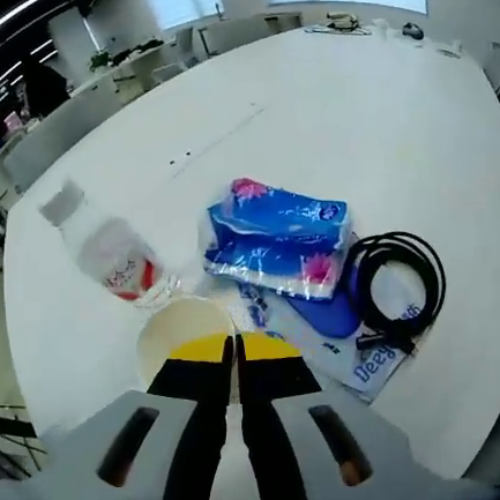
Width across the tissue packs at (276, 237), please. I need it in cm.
Something like 12.8 centimeters.
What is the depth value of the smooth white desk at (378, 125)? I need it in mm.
About 357 millimeters from the camera.
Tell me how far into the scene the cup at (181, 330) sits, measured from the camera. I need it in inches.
Roughly 5.3 inches.
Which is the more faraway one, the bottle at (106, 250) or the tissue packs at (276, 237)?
The tissue packs, it's more distant.
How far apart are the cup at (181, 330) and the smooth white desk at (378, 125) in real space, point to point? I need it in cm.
44.0 centimeters
